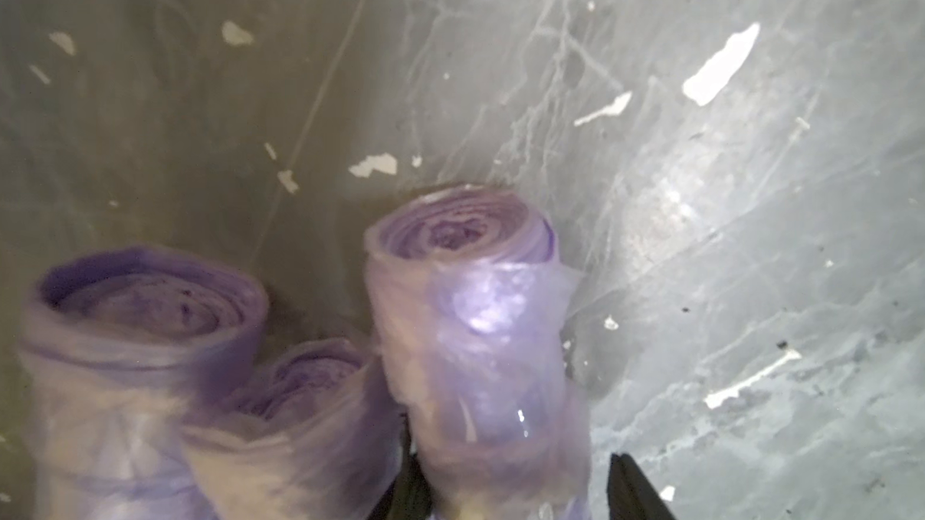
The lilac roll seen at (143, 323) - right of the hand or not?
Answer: No
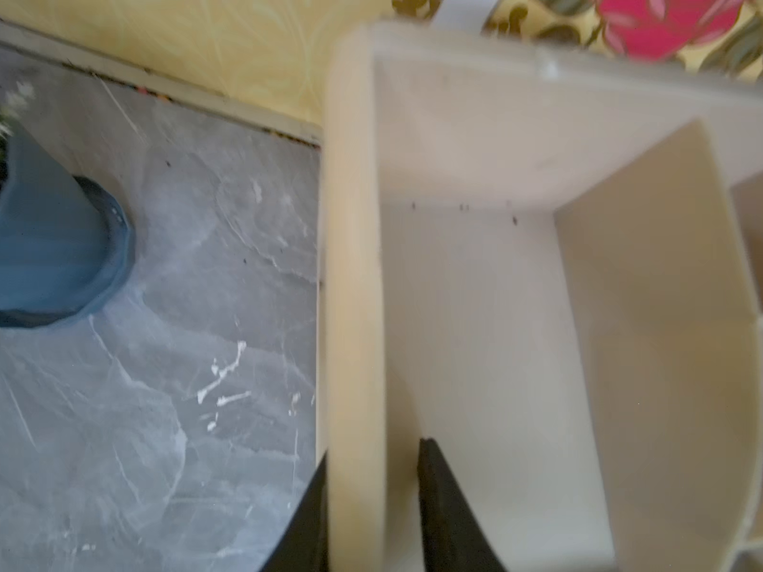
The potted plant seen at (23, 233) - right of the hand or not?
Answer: No
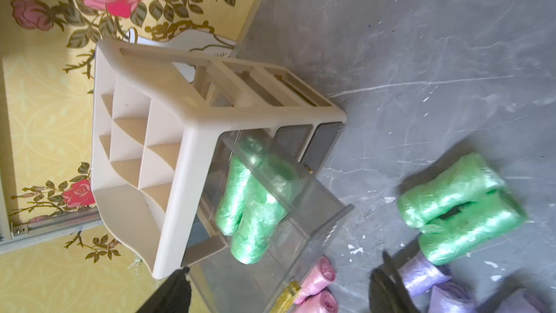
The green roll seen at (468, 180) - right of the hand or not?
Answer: Yes
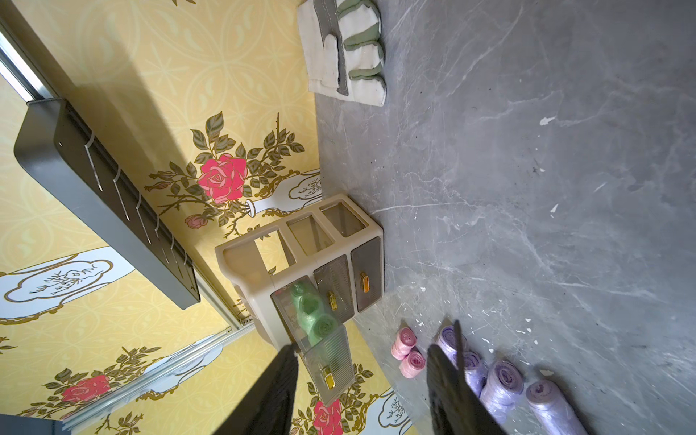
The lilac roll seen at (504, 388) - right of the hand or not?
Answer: Yes
